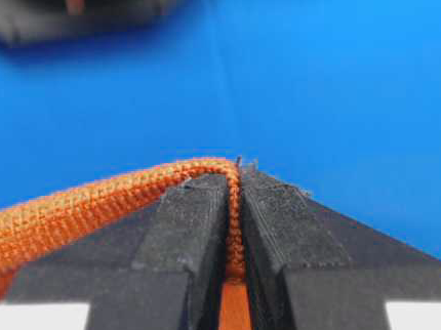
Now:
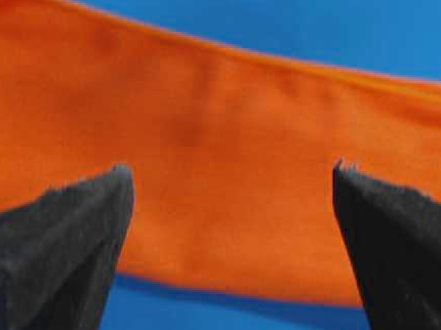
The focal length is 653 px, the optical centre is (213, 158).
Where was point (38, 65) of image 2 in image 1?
out of view
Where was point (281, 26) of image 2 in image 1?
out of view
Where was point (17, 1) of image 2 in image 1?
out of view
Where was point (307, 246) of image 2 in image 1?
out of view
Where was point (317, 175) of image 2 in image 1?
out of view
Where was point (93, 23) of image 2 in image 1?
out of view
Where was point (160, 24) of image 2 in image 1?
out of view
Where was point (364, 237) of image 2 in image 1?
on the gripper
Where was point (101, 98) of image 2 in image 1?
out of view
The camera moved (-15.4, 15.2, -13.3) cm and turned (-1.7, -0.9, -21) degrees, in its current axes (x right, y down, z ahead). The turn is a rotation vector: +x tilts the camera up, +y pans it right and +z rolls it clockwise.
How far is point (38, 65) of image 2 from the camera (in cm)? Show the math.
Same point in image 1: out of view, so can't triangulate
Depth ≈ 35.6 cm
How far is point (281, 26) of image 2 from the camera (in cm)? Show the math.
Same point in image 1: out of view, so can't triangulate
Depth ≈ 38.5 cm
